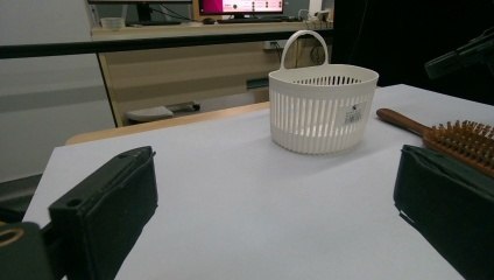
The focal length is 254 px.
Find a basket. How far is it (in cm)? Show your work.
Pixel: (323, 109)
Edge pixels: (269, 82), (370, 108)
Size in pixels = √((370 - 269)² + (108 - 82)²) = 104 px
Physical size ≈ 14.3 cm
Distance = focal length · physical size / size in pixels = 254 · 14.3 / 104 = 34.9 cm
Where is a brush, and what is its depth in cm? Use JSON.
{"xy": [460, 137], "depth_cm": 33.1}
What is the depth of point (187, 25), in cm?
149.1
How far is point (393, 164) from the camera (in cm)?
33.5
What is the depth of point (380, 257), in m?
0.206
